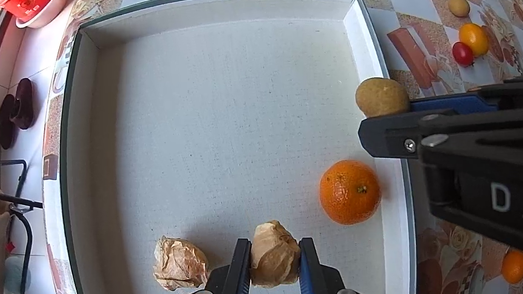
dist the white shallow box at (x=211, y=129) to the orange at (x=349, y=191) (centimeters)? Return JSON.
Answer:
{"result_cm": 9.0}
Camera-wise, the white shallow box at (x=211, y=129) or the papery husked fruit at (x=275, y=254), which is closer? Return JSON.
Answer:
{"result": "papery husked fruit"}
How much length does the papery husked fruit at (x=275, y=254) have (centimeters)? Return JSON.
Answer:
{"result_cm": 2.8}
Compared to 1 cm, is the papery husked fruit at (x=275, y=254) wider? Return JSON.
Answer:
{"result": true}
